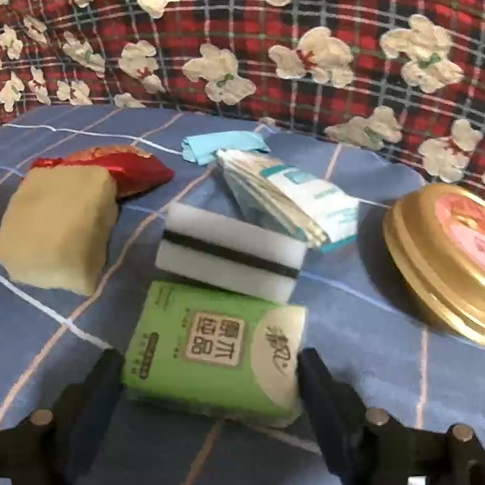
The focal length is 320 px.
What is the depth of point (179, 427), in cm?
12.0
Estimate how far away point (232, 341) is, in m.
0.115
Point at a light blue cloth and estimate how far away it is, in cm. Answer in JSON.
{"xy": [199, 150], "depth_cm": 25.3}
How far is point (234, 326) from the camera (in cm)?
11.9
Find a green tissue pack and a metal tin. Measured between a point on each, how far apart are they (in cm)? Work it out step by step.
Green tissue pack: at (213, 353), depth ≈ 11.3 cm
Metal tin: at (471, 271), depth ≈ 11.0 cm
Difference across the image ≈ 12.5 cm
Depth difference = 11.3 - 11.0 = 0.3 cm
Straight-line distance = sqrt(difference across the image^2 + depth difference^2) = sqrt(12.5^2 + 0.3^2) = 12.5 cm
